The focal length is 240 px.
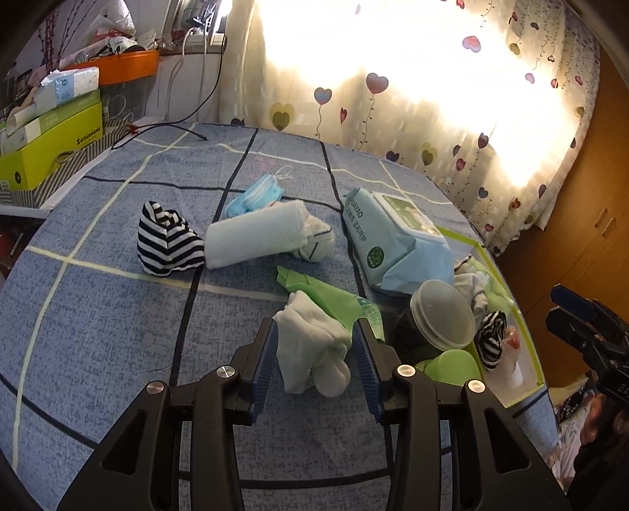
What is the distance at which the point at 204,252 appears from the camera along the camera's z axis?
212 mm

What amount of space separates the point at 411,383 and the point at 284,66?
647 mm

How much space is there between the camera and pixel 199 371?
0.150 metres

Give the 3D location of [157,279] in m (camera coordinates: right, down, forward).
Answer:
(-0.142, 0.014, 0.188)

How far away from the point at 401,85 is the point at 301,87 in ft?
0.947

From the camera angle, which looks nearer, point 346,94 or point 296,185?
point 296,185

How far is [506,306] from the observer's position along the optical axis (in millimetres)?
254

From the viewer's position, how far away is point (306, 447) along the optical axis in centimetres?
13.3

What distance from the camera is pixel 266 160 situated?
1.330 feet

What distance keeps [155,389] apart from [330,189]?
14.92 inches

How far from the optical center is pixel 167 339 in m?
0.157

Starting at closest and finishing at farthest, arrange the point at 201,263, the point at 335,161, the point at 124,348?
1. the point at 124,348
2. the point at 201,263
3. the point at 335,161

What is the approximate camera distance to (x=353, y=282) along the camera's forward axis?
0.840 feet

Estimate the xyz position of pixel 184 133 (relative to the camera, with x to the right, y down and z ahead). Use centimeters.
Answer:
(-27.8, -28.3, 41.5)

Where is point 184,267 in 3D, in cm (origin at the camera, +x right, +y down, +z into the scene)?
(-11.7, 0.4, 20.0)

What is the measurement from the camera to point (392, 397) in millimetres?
69

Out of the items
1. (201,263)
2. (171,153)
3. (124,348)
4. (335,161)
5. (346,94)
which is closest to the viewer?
(124,348)

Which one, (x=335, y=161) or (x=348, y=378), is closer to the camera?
(x=348, y=378)

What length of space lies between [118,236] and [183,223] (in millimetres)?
85

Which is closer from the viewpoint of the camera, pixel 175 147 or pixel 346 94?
pixel 175 147

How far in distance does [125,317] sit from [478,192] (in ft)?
3.682

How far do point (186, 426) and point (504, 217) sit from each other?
1163 millimetres

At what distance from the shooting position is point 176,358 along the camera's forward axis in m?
0.150
